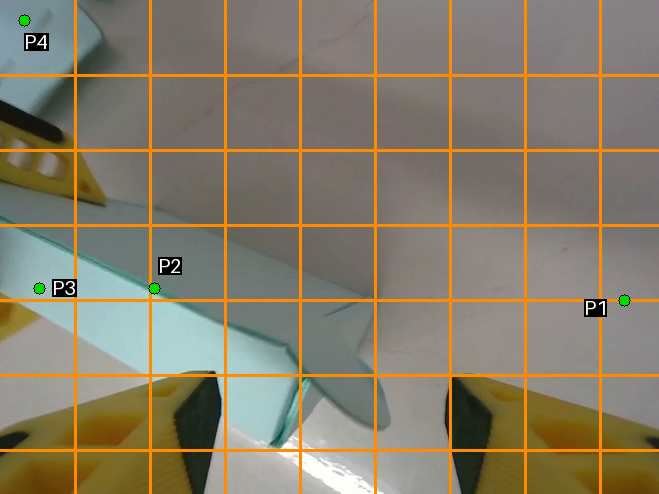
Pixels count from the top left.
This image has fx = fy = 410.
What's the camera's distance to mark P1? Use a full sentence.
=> Measured from the camera, mark P1 is 7.6 inches away.
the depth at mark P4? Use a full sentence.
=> Mark P4 has a depth from the camera of 11.4 inches.
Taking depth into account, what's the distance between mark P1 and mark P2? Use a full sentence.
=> The direct distance between mark P1 and mark P2 works out to 8.2 inches.
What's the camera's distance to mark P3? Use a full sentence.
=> The distance between the lens and mark P3 is 5.6 inches.
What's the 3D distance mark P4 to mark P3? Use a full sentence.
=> The Euclidean distance from mark P4 to mark P3 measures 10.2 inches.
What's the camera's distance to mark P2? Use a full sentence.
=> Mark P2 has a depth from the camera of 5.0 inches.
